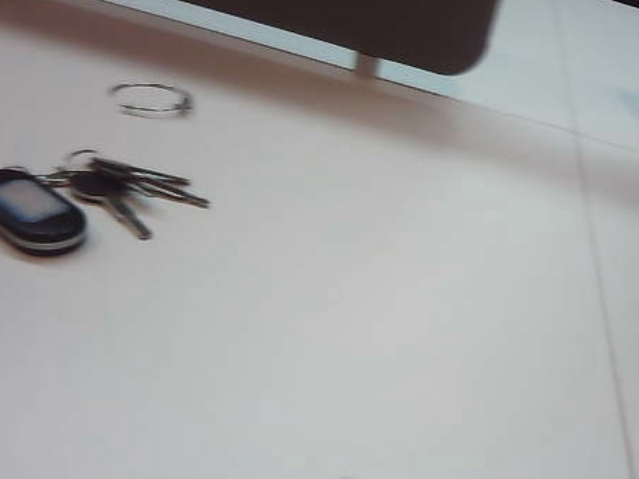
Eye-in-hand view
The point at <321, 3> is 6 cm above the table.
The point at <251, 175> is 0 cm above the table.
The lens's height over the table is 20 cm.
